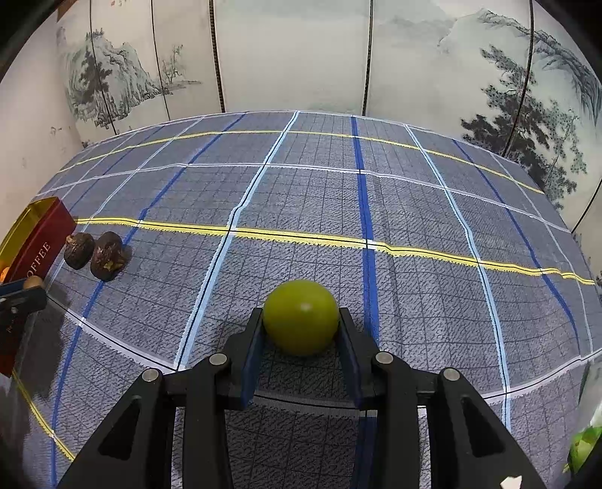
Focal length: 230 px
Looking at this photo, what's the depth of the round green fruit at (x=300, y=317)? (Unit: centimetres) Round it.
9 cm
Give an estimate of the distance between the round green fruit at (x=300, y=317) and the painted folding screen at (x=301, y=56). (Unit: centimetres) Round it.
76 cm
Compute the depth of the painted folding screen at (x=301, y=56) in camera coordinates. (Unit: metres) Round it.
0.51 m
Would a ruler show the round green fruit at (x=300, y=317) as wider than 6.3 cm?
No
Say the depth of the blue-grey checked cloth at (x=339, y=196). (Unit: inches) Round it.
8 in
